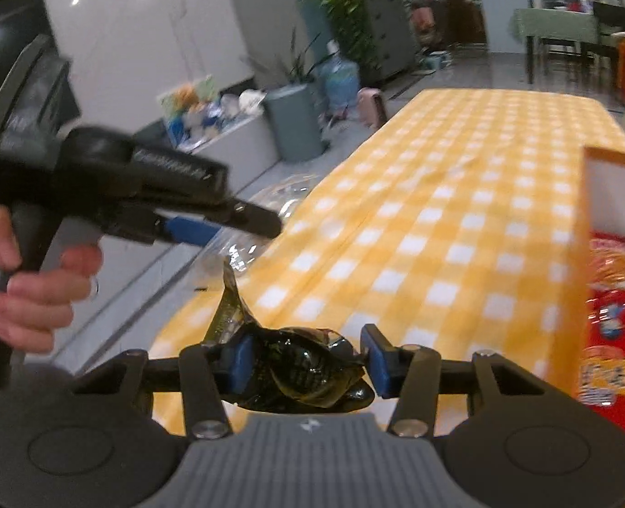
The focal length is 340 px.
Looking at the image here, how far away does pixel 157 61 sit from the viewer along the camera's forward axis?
1413 millimetres

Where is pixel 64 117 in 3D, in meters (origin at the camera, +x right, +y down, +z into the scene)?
(-1.014, -0.553, 1.041)

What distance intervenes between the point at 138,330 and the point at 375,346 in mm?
1102

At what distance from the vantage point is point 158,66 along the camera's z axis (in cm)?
142.6

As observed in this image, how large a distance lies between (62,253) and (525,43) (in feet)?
11.81

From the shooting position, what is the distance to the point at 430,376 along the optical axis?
77 millimetres

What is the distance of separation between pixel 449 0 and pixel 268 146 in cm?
465.2

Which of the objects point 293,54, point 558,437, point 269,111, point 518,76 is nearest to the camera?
point 558,437

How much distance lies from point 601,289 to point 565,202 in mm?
199

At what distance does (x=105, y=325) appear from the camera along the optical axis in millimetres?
1076

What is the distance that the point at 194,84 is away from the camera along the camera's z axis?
1.60 m

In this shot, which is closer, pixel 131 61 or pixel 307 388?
pixel 307 388

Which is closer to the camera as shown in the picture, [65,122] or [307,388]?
[307,388]

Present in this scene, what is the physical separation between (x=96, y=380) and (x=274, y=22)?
99.37 inches

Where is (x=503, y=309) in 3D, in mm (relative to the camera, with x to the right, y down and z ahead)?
(165, 48, 261)

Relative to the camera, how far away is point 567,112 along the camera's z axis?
0.60 meters

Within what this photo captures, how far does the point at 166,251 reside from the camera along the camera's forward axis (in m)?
1.39

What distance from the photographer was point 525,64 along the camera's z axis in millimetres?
3116

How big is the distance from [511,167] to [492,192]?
8.8cm

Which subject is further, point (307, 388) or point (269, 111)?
point (269, 111)

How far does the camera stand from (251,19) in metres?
1.82

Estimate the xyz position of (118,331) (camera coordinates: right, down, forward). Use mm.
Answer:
(-671, 270, 1027)

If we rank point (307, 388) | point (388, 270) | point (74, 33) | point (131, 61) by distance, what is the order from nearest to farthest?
point (307, 388) → point (388, 270) → point (74, 33) → point (131, 61)
